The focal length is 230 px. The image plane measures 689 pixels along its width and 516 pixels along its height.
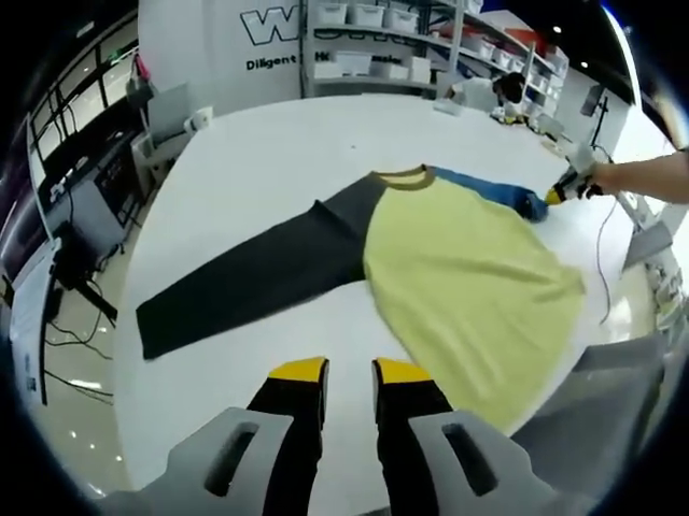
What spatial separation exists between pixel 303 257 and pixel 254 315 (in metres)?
0.092

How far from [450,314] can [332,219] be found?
201mm

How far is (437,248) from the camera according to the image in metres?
0.297

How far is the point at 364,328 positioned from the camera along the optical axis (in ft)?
0.764

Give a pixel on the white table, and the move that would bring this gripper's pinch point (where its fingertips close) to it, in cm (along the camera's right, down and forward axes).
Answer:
(257,160), offset (-19.8, -26.5, 31.9)

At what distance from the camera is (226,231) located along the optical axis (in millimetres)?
311

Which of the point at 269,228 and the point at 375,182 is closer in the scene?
the point at 269,228

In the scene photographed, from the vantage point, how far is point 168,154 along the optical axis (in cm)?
130.9

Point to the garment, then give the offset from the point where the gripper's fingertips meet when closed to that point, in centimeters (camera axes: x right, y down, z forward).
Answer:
(462, 278), offset (15.2, -2.3, 15.1)

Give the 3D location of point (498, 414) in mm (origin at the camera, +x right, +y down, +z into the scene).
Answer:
(164, 172, 164)

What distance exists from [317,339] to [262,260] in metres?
0.121

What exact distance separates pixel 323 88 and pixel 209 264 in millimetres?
2480

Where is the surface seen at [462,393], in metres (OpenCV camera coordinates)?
(0.118, 0.142, 0.185)

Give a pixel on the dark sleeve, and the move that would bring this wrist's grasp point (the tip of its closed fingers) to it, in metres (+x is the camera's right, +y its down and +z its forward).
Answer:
(253, 278), offset (-0.111, -0.025, 0.131)

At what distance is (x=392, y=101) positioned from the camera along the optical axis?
0.838 meters

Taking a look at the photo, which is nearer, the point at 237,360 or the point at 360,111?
the point at 237,360

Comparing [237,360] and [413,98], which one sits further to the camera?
[413,98]

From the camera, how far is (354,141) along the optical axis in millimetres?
507

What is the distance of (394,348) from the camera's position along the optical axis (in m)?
0.220

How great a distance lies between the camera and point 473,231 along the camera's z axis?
325 millimetres
